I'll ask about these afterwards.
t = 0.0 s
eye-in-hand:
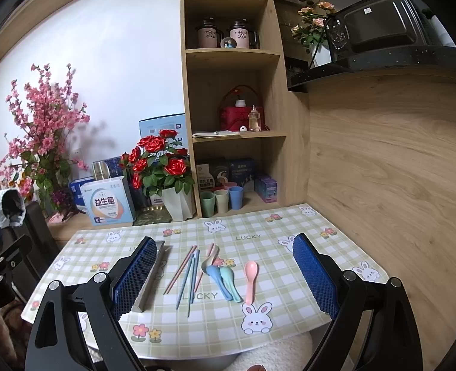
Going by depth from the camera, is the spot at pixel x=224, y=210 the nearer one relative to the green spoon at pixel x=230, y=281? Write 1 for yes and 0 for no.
0
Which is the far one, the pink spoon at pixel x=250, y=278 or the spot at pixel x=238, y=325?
The pink spoon at pixel x=250, y=278
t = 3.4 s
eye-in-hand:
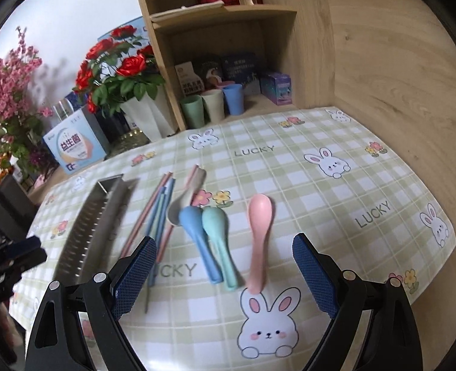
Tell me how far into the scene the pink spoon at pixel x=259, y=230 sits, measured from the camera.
About 255 millimetres
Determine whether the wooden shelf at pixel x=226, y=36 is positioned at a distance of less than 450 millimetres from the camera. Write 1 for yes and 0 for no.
0
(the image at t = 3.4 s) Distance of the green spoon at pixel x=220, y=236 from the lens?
About 255 millimetres
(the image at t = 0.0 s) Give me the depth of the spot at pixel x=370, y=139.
About 438 millimetres
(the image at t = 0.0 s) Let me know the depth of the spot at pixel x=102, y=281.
About 62 millimetres
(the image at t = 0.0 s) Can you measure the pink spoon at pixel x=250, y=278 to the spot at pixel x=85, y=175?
About 1216 millimetres
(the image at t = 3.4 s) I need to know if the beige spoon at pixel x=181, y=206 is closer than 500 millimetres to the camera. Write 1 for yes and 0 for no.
1
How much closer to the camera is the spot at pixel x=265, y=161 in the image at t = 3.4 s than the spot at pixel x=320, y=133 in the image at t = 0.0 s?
337 millimetres
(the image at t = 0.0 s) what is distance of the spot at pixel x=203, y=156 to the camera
About 1085 millimetres
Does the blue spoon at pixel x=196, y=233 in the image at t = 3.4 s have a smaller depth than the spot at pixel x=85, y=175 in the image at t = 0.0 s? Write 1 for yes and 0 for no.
1
